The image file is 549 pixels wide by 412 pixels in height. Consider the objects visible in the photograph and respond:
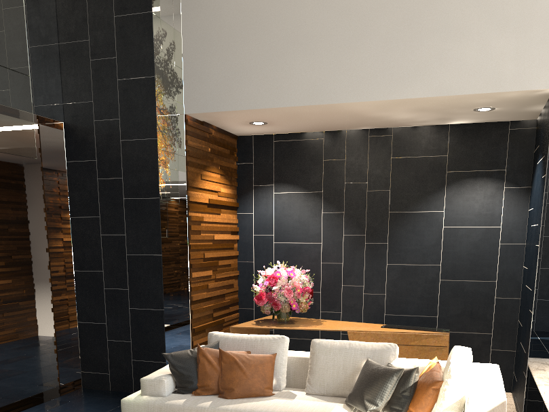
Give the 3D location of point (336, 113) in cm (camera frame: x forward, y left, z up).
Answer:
(597, -59, 83)

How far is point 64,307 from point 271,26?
3511 mm

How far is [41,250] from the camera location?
32.3 ft

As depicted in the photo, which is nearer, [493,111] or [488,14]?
[488,14]

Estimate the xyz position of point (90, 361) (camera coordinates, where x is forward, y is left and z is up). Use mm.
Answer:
(6254, 2035, -1668)

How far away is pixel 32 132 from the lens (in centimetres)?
460

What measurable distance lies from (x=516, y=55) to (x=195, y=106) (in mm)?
2794

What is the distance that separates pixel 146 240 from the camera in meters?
6.08

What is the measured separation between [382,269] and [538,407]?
7.60ft

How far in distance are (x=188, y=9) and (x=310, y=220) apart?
241cm

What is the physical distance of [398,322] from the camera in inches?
256

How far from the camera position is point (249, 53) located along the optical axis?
19.1 feet

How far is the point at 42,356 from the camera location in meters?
8.07

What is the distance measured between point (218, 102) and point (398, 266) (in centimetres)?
255

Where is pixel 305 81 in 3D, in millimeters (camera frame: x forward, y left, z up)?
(5635, -275, 1046)

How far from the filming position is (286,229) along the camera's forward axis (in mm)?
6977

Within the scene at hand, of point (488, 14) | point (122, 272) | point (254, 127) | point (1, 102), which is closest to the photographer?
point (1, 102)

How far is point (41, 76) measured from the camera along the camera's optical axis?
616 centimetres

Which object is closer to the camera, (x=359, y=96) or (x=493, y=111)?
(x=359, y=96)

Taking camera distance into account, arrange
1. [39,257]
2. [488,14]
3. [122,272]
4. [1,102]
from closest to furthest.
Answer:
[1,102]
[488,14]
[122,272]
[39,257]

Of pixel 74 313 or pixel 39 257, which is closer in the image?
pixel 74 313

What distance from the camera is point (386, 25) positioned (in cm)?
544

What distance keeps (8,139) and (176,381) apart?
2107 mm
